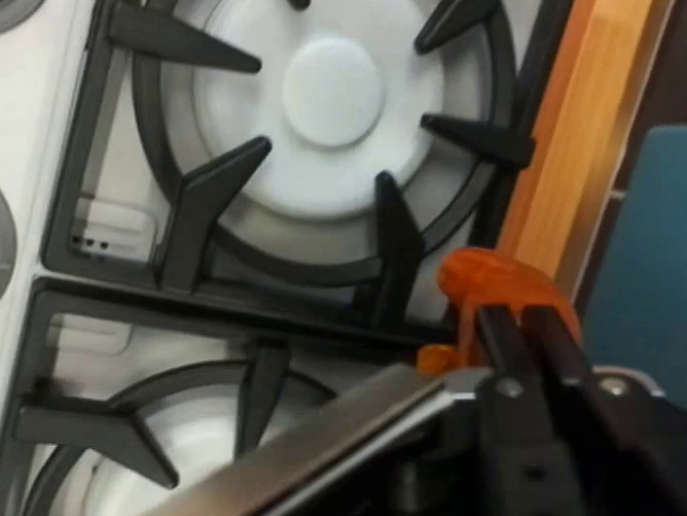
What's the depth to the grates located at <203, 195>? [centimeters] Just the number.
20.5
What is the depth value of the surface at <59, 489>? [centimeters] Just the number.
21.6
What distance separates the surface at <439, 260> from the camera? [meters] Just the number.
0.236
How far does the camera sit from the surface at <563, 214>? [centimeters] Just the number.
25.6
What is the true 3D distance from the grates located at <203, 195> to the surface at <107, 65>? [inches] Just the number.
1.6
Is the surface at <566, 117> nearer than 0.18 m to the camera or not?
no
